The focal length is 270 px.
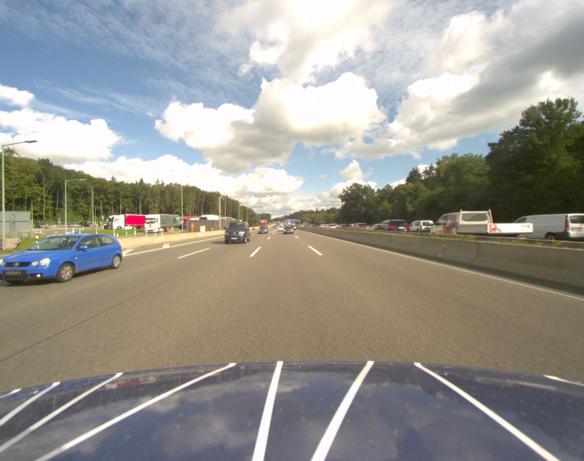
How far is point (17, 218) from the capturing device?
72.8 ft

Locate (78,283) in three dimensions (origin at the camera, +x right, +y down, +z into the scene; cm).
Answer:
(-678, 168, 814)

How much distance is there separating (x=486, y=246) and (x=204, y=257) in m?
12.5

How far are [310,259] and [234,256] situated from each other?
4.33m

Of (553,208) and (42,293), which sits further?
(553,208)

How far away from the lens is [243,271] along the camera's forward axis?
9.70m

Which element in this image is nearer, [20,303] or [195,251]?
[20,303]

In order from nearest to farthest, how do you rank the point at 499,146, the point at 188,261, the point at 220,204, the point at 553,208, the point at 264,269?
the point at 264,269, the point at 188,261, the point at 553,208, the point at 499,146, the point at 220,204

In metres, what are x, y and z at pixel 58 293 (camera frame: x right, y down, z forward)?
(-6.30, 1.70, 6.89)

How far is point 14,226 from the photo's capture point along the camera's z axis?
22.2m

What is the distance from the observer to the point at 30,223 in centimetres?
2258

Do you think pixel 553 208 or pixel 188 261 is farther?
pixel 553 208

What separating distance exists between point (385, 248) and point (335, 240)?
930 cm

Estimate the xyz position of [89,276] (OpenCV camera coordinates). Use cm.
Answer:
(-741, 167, 938)

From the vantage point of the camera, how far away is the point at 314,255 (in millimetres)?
14292

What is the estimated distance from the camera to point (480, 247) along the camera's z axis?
29.5 feet

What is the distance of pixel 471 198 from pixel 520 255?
4881cm

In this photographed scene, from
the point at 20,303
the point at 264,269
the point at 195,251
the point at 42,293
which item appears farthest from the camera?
the point at 195,251

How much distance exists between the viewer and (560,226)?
17144mm

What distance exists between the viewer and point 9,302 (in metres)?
6.10

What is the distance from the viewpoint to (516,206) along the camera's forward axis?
4096 cm

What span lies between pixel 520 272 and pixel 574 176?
139ft

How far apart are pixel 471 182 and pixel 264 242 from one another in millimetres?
50058
